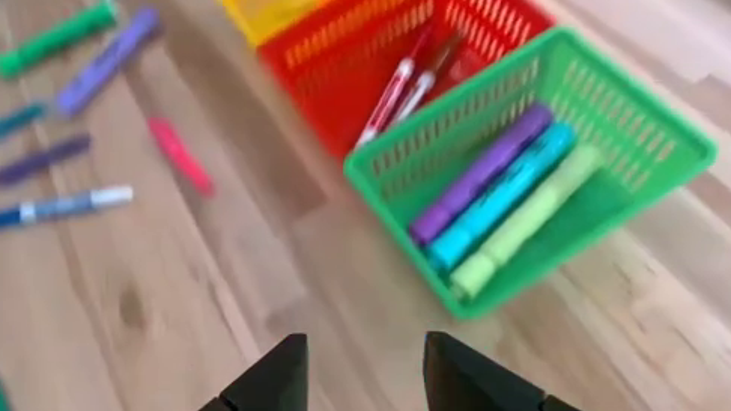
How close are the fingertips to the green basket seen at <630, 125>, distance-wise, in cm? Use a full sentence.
The green basket seen at <630, 125> sits 23.8 centimeters from the gripper's fingertips.
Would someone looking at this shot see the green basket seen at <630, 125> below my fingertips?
No.
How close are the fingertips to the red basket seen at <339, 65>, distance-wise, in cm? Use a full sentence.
The red basket seen at <339, 65> sits 29.6 centimeters from the gripper's fingertips.
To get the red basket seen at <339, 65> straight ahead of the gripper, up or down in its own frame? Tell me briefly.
It's up.
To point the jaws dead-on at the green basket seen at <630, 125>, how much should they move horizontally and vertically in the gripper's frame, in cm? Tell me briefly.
Go 15.6 centimeters to the right and 3.6 centimeters up.
